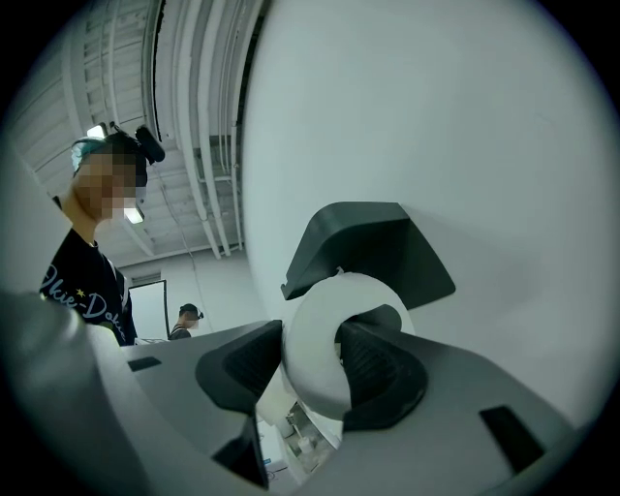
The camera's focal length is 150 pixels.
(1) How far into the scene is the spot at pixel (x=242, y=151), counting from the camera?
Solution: about 104.0 cm
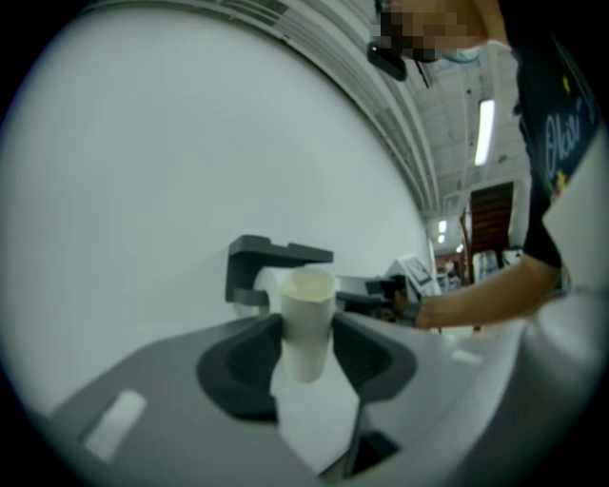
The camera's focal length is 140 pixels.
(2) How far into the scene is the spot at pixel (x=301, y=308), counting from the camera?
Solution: about 8.4 cm
